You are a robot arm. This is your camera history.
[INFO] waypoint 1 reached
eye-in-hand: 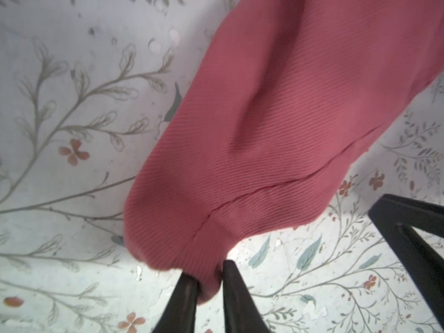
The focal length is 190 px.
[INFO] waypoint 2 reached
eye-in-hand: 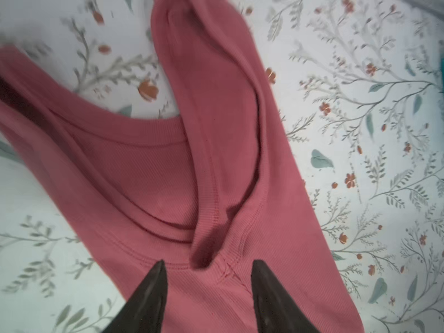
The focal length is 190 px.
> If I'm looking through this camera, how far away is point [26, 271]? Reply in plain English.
Looks like 120 millimeters.
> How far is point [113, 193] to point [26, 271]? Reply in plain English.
Best guess: 72 millimeters.
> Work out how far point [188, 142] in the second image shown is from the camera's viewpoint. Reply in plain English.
Roughly 157 millimeters.
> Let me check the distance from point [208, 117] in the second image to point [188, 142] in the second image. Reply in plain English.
About 27 millimeters apart.
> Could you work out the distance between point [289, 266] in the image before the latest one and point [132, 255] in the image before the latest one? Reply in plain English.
About 117 millimeters.
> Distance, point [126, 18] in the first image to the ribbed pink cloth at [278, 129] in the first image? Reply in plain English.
Roughly 90 millimeters in a straight line.
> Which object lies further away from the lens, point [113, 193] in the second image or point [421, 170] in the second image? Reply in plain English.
Looks like point [421, 170] in the second image.
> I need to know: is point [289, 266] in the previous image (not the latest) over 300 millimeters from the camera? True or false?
false
